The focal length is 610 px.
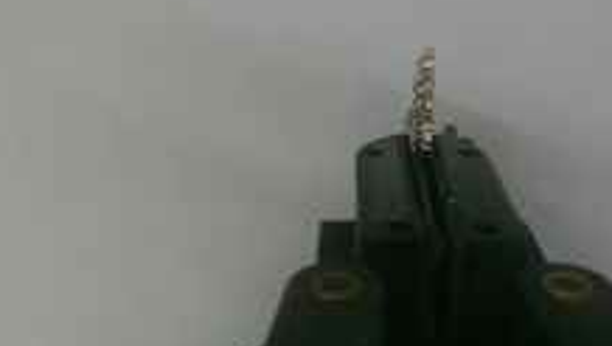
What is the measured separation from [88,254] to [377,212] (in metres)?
0.08

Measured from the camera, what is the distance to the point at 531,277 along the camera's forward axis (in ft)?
0.24

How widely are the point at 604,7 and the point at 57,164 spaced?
141 millimetres

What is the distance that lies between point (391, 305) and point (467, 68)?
8.3 cm

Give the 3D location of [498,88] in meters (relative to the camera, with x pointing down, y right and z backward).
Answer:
(-0.020, 0.047, -0.144)

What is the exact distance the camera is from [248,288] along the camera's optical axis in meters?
0.13

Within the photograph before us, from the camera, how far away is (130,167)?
0.472ft

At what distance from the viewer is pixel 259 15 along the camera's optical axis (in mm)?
160

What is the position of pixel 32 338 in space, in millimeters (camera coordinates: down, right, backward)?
(34, -55, -129)

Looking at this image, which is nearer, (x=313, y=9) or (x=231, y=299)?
(x=231, y=299)

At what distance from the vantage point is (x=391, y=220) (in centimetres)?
8.3

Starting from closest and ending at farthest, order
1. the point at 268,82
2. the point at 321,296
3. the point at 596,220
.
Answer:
the point at 321,296
the point at 596,220
the point at 268,82

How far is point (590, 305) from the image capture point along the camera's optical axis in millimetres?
67

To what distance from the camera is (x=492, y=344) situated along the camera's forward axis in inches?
3.13

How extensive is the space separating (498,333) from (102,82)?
4.54 inches

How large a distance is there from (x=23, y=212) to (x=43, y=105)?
0.092 feet

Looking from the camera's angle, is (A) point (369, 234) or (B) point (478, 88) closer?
(A) point (369, 234)

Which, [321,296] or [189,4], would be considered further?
[189,4]

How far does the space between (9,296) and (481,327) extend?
0.332ft

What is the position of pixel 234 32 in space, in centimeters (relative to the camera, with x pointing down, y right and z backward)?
(-3.6, -1.8, -15.8)

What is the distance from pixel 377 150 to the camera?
0.358 feet

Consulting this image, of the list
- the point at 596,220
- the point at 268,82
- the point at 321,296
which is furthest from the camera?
the point at 268,82

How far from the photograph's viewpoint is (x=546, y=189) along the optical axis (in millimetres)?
132
